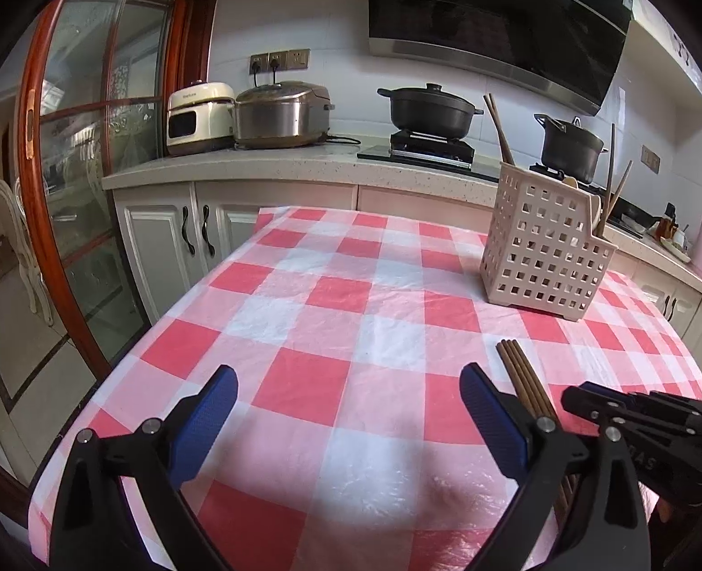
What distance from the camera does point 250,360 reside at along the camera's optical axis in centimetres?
19.5

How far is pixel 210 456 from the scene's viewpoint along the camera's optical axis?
12.6 cm

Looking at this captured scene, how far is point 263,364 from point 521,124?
1.160m

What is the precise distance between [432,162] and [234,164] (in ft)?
1.472

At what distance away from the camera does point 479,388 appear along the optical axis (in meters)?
0.095

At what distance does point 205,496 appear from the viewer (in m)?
0.103

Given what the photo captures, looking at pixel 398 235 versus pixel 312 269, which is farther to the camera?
pixel 398 235

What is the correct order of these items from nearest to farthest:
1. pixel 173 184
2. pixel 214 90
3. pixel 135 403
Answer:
pixel 135 403, pixel 173 184, pixel 214 90

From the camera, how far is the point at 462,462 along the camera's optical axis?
0.134m

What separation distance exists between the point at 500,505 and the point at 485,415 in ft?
0.285

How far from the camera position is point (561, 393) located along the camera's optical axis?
6.79 inches

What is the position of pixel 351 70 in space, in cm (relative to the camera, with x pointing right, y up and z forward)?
(0.3, 80.6, 81.5)

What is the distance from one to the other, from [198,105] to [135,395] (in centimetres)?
85.6

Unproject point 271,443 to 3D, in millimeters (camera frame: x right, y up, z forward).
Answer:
(-47, -93, 140)

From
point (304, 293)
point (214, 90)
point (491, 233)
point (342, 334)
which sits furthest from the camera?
point (214, 90)

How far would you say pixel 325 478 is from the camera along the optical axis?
0.411 ft

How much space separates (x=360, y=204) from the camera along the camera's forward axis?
51.0 centimetres

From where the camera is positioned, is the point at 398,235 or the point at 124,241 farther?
the point at 124,241

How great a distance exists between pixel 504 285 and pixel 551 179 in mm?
124

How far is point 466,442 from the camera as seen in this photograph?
146 millimetres

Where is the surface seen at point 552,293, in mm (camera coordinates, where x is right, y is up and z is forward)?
(226, -8, 251)

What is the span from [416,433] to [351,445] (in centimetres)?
4.2
